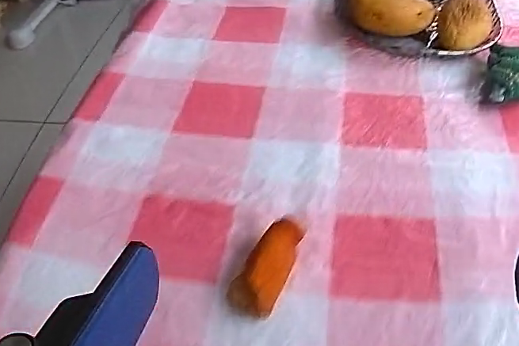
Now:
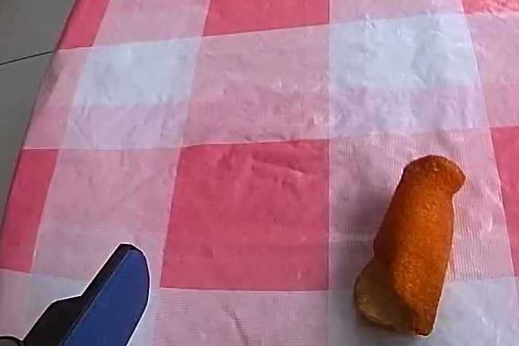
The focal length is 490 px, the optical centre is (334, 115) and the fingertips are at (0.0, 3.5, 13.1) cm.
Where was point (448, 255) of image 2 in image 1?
[287, 276]
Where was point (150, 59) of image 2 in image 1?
[135, 138]
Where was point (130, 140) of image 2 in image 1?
[114, 183]
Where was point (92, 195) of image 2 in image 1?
[83, 211]
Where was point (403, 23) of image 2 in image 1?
[299, 145]
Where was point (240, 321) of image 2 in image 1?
[160, 293]
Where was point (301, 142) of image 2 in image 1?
[218, 204]
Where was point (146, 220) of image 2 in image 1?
[116, 231]
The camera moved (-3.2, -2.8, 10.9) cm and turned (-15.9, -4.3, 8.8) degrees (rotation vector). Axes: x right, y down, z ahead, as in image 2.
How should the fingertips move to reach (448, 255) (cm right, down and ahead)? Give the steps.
Same point in image 1: (287, 276)
Lens distortion: small
Corrected for the turn = (287, 276) rotated by (15.9, 4.3, -8.8) degrees = (339, 137)
Parallax in y = 137 - 255 = -118 px
Pixels from centre = 137 - 115 = 22 px
Depth = (focal length * move down - pixels from centre * move ahead) / parallax = (490 * (-2.8) - 22 * 10.9) / (-118) = (-1372 - 239.8) / (-118) = -1611.8 / (-118) = 13.7 cm
Right of the camera ~ 3.3 cm
Down from the camera ~ 4.1 cm
From the fingertips = (right, down, depth) - fingertips = (3.3, 4.1, 13.7) - (0.0, 3.5, 13.1) = (3.3, 0.6, 0.6) cm
Between the fingers? maybe
